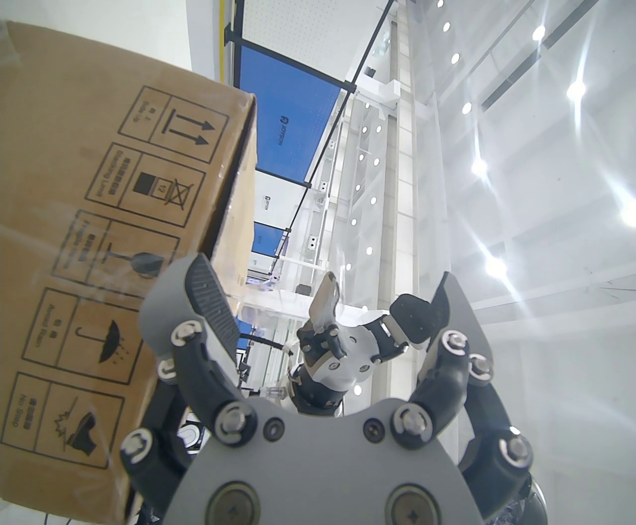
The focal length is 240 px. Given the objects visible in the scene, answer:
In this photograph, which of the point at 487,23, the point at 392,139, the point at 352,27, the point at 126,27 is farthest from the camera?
the point at 392,139

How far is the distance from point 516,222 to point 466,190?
1.296m

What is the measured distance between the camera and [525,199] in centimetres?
369.3

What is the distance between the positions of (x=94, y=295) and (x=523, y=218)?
16.163ft

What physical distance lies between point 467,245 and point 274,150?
394.2 centimetres

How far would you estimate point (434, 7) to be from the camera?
5.948m

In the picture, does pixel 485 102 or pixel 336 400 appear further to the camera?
pixel 485 102

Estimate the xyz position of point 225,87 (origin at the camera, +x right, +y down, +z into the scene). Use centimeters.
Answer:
(-6.0, -10.5, 13.8)

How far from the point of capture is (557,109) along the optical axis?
3.284 metres

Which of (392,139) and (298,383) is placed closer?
(298,383)

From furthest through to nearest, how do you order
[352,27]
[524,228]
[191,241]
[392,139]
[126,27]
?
1. [392,139]
2. [524,228]
3. [352,27]
4. [126,27]
5. [191,241]

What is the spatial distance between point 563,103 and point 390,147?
12.908 feet

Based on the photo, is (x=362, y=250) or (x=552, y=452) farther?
(x=362, y=250)

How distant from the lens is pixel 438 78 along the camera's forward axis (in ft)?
18.872

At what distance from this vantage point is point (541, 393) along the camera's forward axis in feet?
10.065

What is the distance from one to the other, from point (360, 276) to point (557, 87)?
5.245 m

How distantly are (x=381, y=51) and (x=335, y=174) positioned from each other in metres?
3.686

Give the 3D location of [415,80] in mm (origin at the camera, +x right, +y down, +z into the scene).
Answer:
(2504, -5020, 6316)

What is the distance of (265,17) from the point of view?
5.596ft

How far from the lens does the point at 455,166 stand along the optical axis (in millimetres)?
5098

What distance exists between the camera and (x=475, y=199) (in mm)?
4537

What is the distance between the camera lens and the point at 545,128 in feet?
11.322

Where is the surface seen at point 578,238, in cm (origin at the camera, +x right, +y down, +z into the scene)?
(343.6, -32.4, 297.6)
